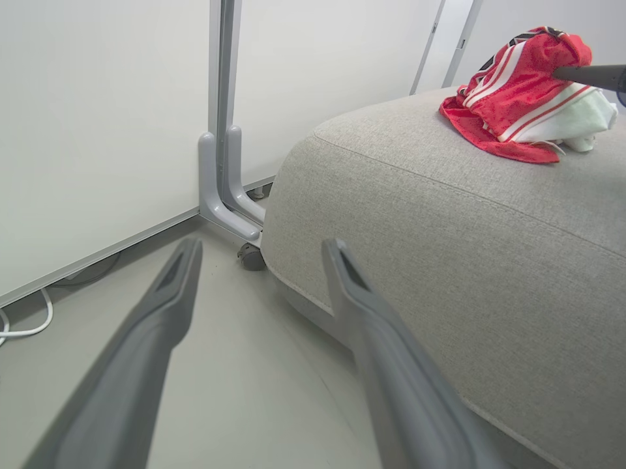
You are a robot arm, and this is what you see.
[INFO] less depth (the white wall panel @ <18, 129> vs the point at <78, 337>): the white wall panel @ <18, 129>
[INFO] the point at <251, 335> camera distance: 0.541 m
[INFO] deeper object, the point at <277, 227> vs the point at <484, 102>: the point at <277, 227>
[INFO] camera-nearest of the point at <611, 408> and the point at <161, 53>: the point at <611, 408>
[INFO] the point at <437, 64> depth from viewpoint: 1.303 m
